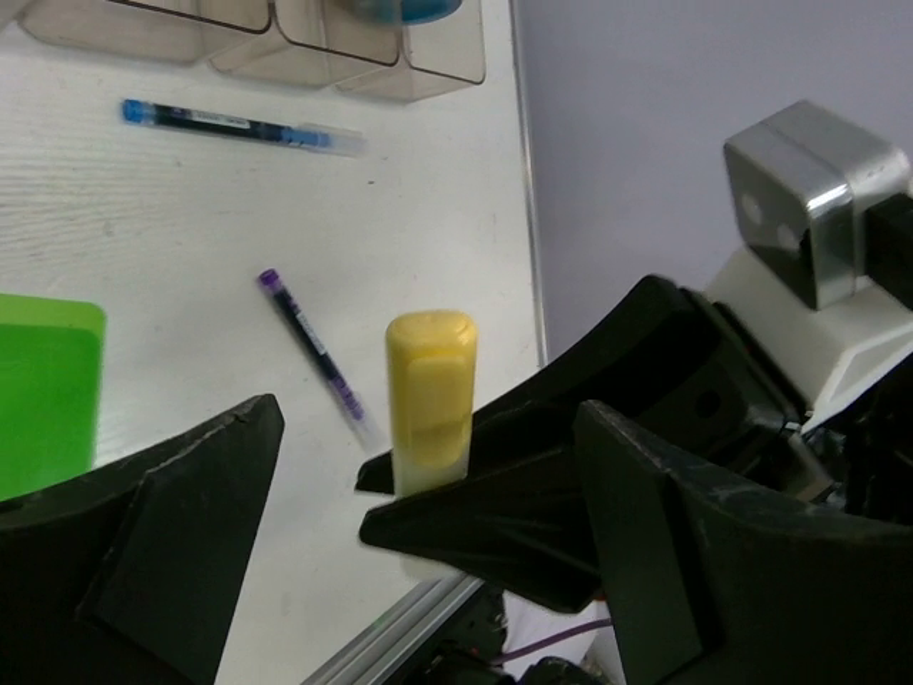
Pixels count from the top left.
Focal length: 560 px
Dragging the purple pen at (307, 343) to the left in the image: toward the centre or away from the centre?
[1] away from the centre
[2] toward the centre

1

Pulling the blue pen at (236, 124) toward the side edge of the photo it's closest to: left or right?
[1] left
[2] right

1

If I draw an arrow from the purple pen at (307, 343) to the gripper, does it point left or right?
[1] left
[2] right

2

